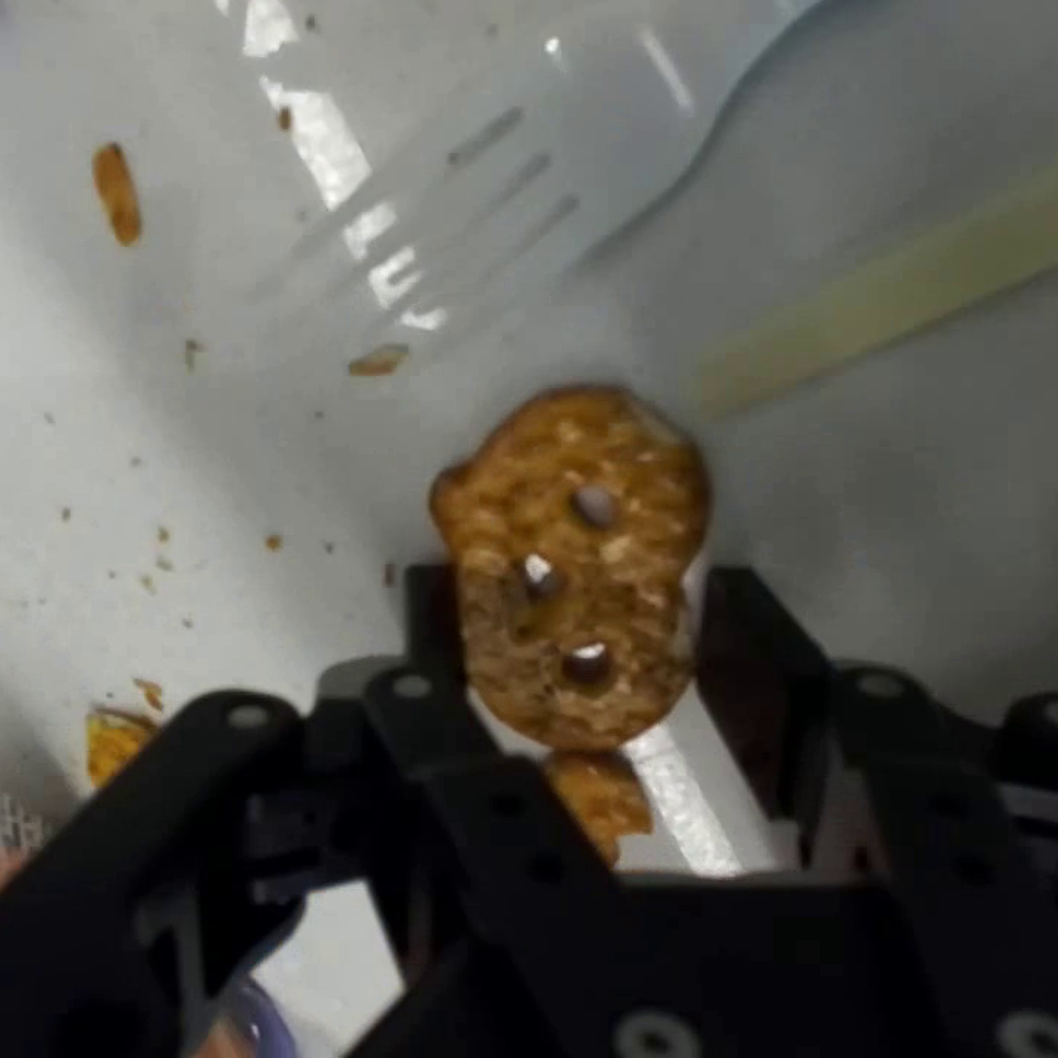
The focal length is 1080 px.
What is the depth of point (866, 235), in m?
0.146
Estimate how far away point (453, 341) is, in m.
0.157
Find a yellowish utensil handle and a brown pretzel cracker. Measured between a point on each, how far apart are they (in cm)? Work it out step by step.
Yellowish utensil handle: pixel (1005, 244), depth ≈ 14.3 cm
Brown pretzel cracker: pixel (588, 550), depth ≈ 15.8 cm
Difference in the image plane ≈ 6.6 cm
Depth difference = 15.8 - 14.3 = 1.5 cm
Straight-line distance = √(difference in the image plane² + depth difference²) = √(6.6² + 1.5²) = 6.8 cm
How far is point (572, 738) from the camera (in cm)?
16.9
